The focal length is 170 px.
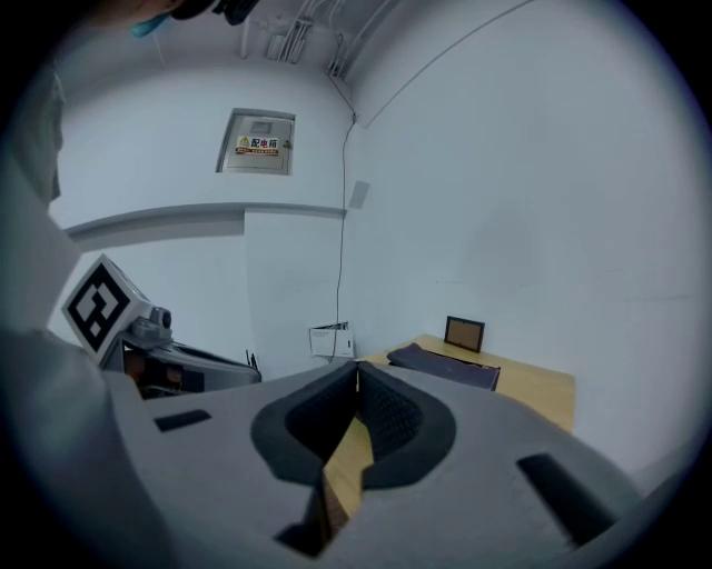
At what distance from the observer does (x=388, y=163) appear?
83.9 centimetres

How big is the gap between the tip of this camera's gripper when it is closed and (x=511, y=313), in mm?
587

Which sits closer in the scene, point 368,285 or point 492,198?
point 492,198

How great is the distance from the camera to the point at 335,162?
1026 millimetres

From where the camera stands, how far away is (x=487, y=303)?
484mm

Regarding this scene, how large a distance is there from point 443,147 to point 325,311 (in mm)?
1107

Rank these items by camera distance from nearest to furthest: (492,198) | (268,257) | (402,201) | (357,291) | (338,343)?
(492,198) < (402,201) < (268,257) < (338,343) < (357,291)

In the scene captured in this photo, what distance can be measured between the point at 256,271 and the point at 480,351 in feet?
3.77

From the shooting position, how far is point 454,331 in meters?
0.59

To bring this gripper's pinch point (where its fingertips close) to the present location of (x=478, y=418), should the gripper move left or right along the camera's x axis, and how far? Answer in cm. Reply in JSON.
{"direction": "right", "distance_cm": 5.1}

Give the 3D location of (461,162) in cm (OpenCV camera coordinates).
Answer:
(39.8, -44.9, 49.9)

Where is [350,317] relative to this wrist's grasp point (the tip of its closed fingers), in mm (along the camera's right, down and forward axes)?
(-32, 213, 1086)

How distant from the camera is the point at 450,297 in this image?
2.015ft

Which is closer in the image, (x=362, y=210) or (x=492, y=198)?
(x=492, y=198)

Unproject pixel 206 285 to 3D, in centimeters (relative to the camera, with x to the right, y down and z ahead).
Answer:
(-91.5, 2.8, 82.3)

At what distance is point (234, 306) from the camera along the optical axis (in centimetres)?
90.6

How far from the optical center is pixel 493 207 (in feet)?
1.43

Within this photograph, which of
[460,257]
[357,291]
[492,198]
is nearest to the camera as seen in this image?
[492,198]

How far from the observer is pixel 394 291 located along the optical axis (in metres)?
0.89

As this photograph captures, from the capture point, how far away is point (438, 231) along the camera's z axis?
634 mm

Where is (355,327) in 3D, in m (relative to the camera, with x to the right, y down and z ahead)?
(-0.007, 0.340, 1.191)

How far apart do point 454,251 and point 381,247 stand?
453 millimetres

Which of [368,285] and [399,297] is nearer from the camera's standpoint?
[399,297]

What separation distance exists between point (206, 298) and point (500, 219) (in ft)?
4.81

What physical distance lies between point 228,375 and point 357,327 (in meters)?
1.09

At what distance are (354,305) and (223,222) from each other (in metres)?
1.04

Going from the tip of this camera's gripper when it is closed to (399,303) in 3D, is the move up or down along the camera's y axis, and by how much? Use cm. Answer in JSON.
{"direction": "down", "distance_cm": 7.1}
